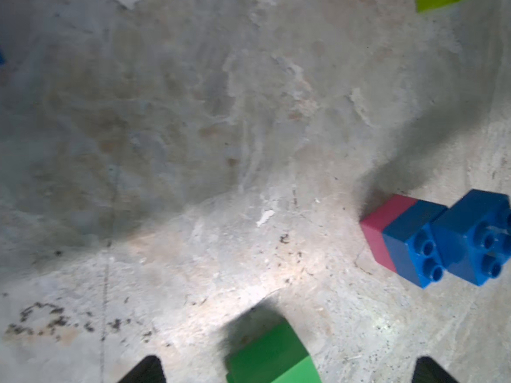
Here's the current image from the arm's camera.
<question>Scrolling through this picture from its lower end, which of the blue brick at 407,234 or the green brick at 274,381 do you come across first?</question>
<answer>The green brick</answer>
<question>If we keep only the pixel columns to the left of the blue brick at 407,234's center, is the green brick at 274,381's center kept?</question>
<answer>Yes</answer>
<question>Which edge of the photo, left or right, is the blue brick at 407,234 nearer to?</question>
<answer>Right</answer>
